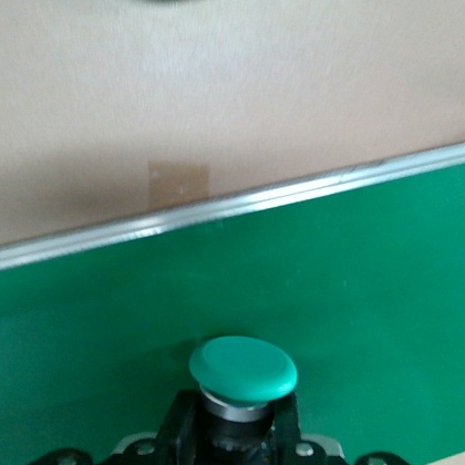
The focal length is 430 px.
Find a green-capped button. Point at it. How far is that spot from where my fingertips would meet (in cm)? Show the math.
Where the fingertips would meet: pixel (238, 419), depth ≈ 16.4 cm
Green-capped button: pixel (245, 371), depth ≈ 14.9 cm
Ahead = object depth - fingertip depth = 14.9 - 16.4 = -1.5 cm
Right of the fingertips ≈ 0.3 cm
Down from the fingertips ≈ -2.2 cm
Straight-line distance = sqrt(ahead^2 + right^2 + down^2) = sqrt((-1.5)^2 + 0.3^2 + (-2.2)^2) = 2.7 cm
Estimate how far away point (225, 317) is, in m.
0.164
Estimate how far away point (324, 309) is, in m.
0.173
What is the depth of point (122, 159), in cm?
20.4
